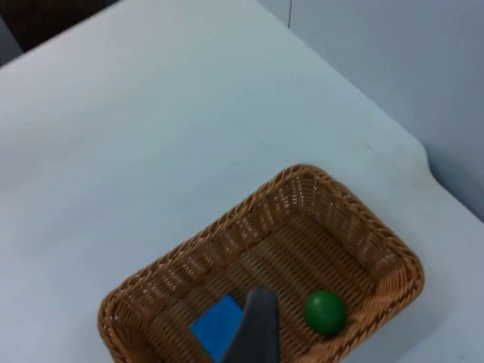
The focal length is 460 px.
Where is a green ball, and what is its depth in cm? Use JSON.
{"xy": [326, 312], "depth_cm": 46.3}
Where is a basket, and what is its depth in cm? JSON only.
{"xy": [198, 240], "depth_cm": 49.0}
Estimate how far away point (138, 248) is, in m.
0.552
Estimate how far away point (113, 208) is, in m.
0.576
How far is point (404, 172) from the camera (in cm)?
58.6
